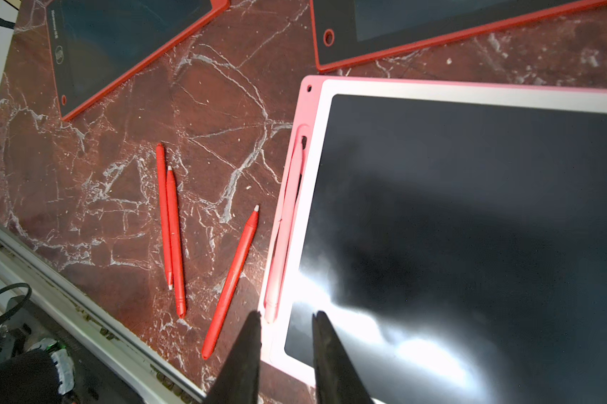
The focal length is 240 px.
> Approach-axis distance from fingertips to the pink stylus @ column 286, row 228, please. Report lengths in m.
0.074 metres
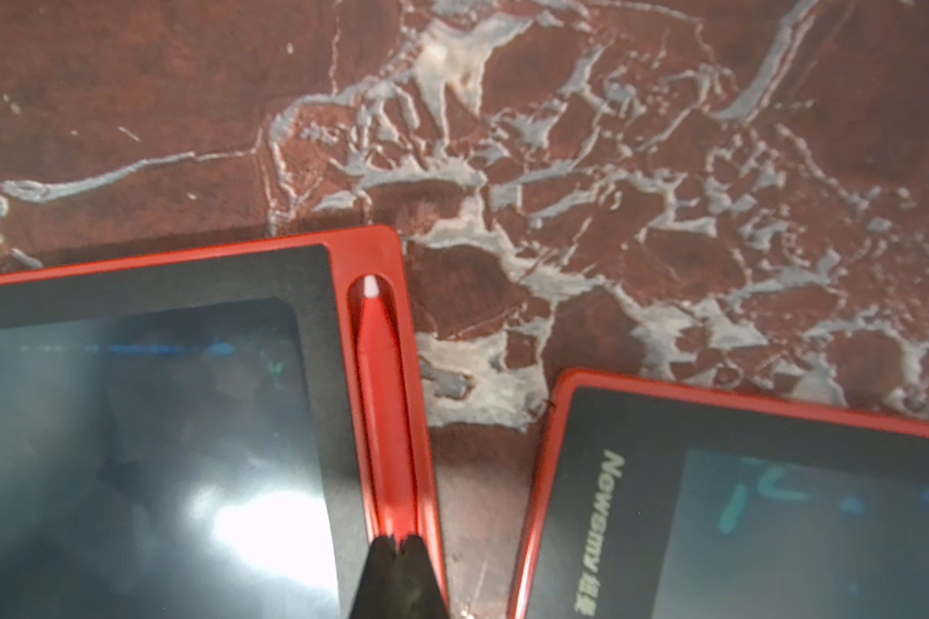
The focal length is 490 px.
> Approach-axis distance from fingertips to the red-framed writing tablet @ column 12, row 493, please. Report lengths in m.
0.021 metres
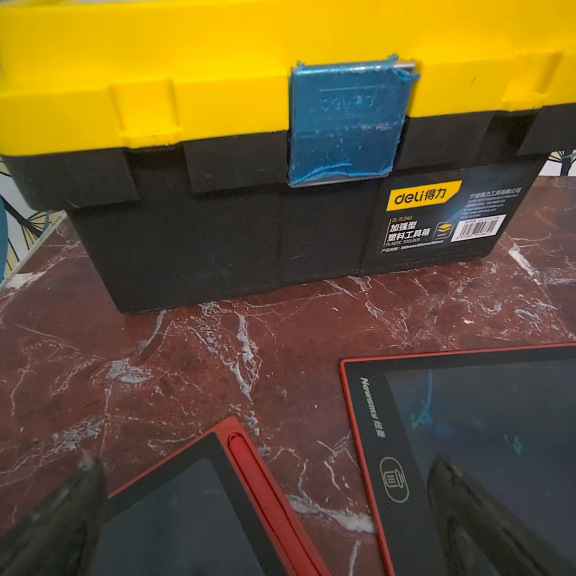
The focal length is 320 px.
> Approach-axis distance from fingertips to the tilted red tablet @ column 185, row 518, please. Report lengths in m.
0.033 metres
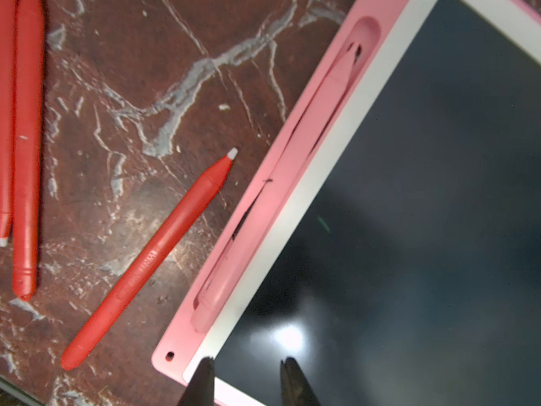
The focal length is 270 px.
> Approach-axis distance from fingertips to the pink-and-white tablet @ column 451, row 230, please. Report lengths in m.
0.034 metres
